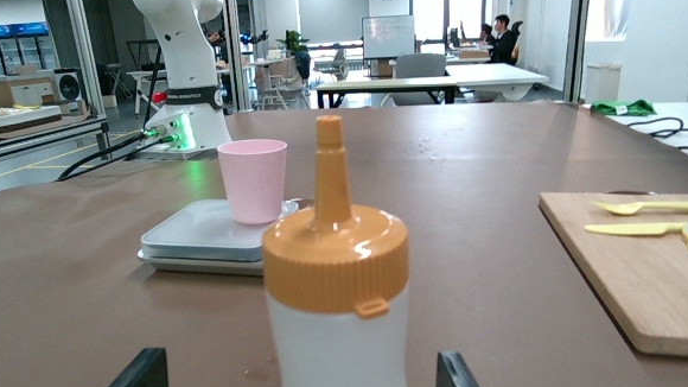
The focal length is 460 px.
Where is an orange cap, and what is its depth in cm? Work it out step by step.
Location: (335, 258)
Opposite edges: (335, 115), (335, 312)
Size in pixels = 312 - 115 = 197 px
True size ≈ 6.5 cm
Distance = focal length * true size / size in pixels = 460 * 6.5 / 197 = 15.2 cm
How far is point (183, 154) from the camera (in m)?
1.011
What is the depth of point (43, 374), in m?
0.343
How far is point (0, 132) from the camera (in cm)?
157.2
